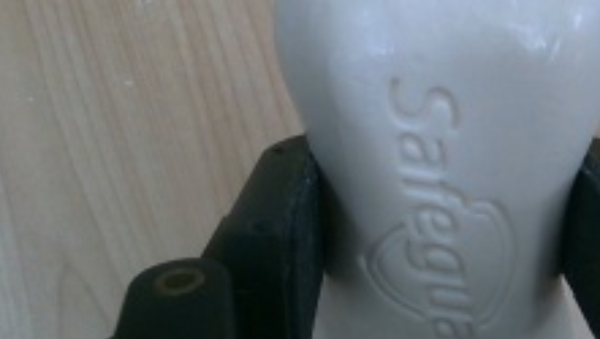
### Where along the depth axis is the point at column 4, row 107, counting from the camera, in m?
About 0.199 m.

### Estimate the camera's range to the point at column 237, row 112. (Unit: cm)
About 19.3 cm.

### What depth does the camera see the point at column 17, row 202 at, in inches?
About 7.7 in.

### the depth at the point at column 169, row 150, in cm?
About 19.3 cm.

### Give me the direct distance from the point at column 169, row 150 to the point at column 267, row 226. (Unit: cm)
About 12.6 cm.

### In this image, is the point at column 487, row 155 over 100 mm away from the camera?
No.

